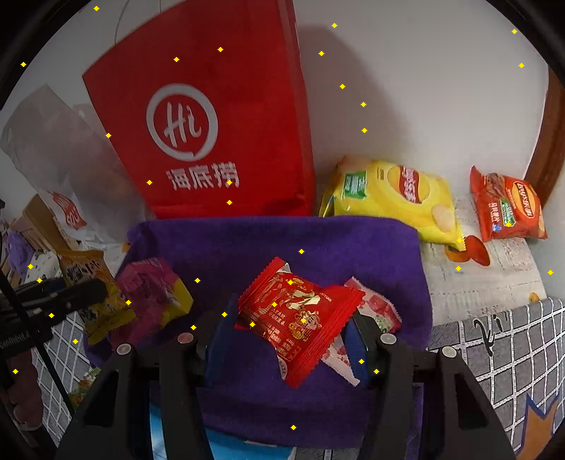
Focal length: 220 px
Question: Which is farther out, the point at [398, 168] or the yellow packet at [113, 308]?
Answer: the point at [398, 168]

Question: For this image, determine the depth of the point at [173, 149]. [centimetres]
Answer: about 19.1 cm

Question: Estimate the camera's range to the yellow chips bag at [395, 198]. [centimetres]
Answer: about 22.7 cm

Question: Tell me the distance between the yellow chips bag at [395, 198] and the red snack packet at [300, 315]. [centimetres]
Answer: about 19.5 cm

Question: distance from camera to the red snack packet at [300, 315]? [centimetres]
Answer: about 9.9 cm

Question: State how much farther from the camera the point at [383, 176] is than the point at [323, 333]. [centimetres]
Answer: about 15.4 cm

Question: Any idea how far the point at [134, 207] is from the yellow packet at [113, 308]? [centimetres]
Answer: about 20.4 cm

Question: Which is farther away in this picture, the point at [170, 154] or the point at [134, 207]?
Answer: the point at [134, 207]

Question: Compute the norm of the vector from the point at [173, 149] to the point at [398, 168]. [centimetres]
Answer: about 27.4 cm

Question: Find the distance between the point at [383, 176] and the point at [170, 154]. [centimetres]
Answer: about 25.1 cm

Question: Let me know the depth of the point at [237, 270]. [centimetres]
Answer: about 23.4 cm

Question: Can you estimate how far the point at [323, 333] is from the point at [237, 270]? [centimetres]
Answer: about 16.0 cm

